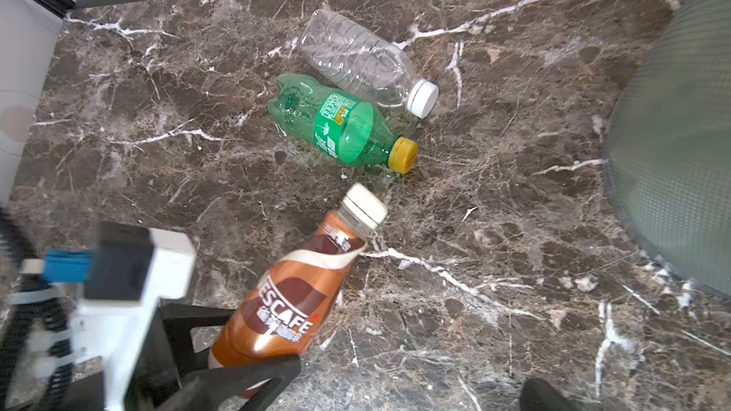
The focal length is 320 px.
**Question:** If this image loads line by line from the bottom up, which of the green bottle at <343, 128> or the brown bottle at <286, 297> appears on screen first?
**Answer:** The brown bottle.

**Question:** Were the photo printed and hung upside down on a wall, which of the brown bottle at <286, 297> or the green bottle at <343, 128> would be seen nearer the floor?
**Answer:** The green bottle.

